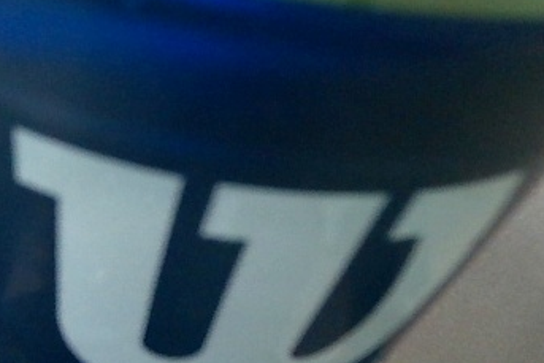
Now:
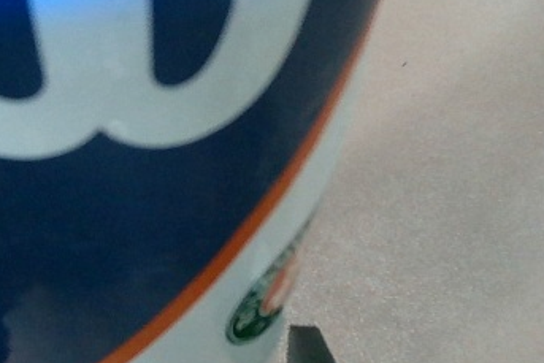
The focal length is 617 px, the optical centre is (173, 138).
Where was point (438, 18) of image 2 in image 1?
hidden
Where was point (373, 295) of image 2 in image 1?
out of view
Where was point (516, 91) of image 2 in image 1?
hidden
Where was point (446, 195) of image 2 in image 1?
hidden
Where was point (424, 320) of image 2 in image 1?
out of view
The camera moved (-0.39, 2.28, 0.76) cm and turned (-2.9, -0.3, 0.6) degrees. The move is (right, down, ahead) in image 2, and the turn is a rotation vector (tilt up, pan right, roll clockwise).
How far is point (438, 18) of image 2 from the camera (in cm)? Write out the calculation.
Match in image 1: hidden, so can't triangulate
Depth by eye ≈ 31.5 cm
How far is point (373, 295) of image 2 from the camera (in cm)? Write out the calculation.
Match in image 1: out of view, so can't triangulate
Depth by eye ≈ 21.6 cm
